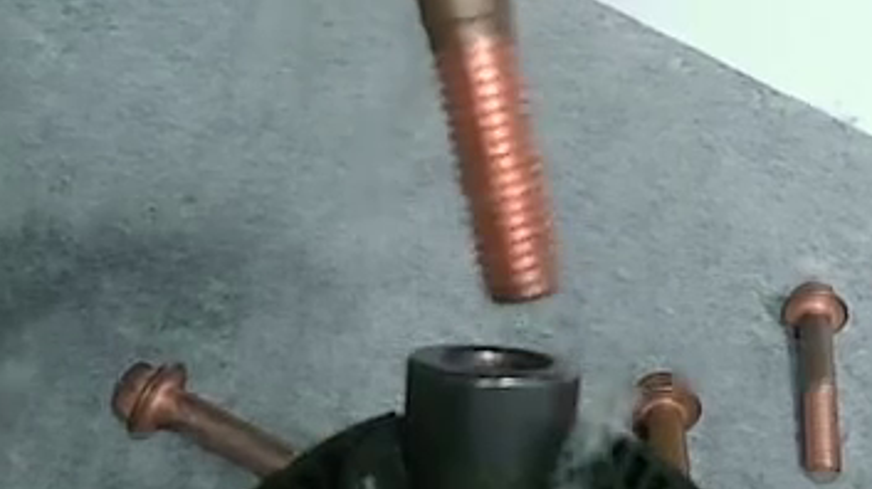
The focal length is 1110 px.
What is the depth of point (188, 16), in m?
0.450
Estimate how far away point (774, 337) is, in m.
0.352
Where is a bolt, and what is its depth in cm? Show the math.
Pixel: (154, 401)
Edges: (114, 388), (277, 437)
Apparent size = √((277 − 114)² + (437 − 388)²) = 170 px
True size ≈ 3.9 cm
Depth = focal length × true size ÷ apparent size = 1110 × 3.9 ÷ 170 = 25.5 cm
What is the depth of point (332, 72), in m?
0.434
